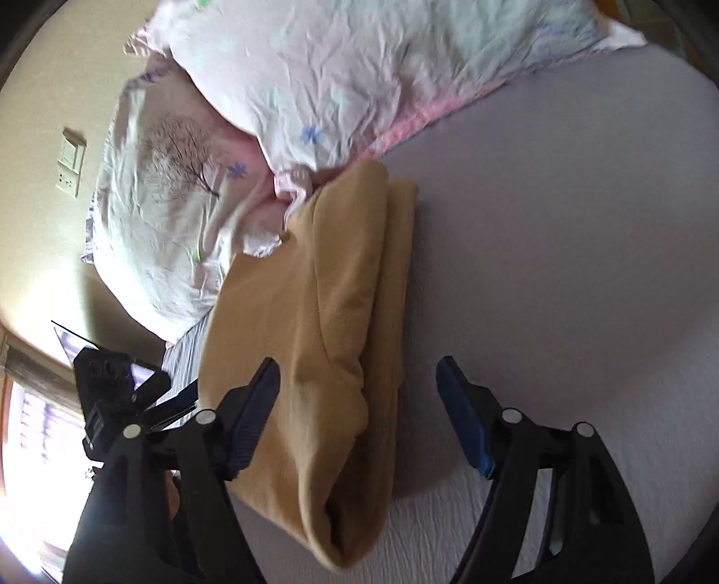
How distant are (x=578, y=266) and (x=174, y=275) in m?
0.469

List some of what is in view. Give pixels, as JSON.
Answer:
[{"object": "garment", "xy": [314, 342]}, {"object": "bright window", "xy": [35, 440]}]

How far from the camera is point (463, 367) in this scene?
0.130m

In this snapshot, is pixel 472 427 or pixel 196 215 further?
pixel 196 215

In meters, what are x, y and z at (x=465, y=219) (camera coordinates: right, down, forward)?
(0.070, -0.048, 0.167)

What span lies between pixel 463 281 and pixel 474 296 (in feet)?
0.039

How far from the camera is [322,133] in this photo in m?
0.229

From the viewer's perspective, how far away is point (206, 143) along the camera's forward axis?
26.5 centimetres

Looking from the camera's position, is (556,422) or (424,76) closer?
(556,422)

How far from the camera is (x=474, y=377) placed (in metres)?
0.124

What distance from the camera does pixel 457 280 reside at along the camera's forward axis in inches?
6.06

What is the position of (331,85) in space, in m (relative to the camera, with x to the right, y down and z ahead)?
(-0.022, -0.173, 0.183)

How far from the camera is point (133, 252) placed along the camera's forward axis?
1.071 ft

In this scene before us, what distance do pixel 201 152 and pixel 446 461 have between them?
1.236 ft

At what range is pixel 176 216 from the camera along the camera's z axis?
30.4 cm

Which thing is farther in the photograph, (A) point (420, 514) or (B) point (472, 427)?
(A) point (420, 514)

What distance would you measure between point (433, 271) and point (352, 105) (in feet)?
0.532

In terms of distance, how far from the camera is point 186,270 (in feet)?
1.165
